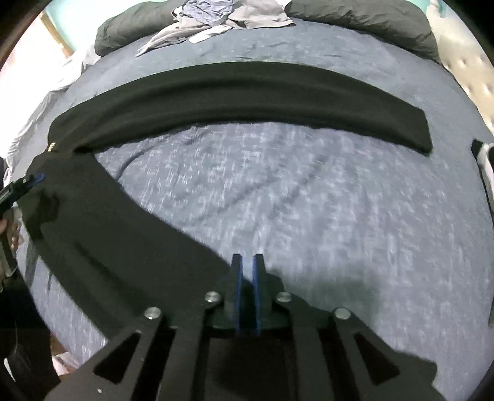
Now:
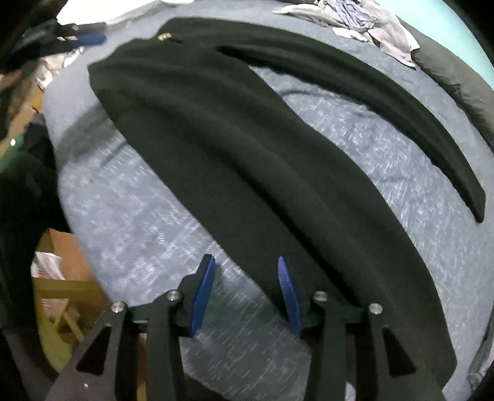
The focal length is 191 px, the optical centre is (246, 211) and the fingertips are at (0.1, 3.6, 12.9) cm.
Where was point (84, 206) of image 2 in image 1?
[53, 313]
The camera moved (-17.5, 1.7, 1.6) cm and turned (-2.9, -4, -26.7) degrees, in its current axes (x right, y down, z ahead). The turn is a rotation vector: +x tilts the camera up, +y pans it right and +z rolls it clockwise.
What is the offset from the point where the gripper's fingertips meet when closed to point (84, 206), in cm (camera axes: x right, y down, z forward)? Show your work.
Match in image 1: (53, 313)
Lens distortion: too large to triangulate
Depth ≈ 15.7 cm
Right of the camera ≈ -18.5 cm
Down from the camera ≈ -0.6 cm
Offset = (right, down, depth) − fingertips = (-18.5, -0.6, 15.7) − (0.1, 3.6, 12.9) = (-18.6, -4.2, 2.8) cm
Is that point where the fingertips would close? no
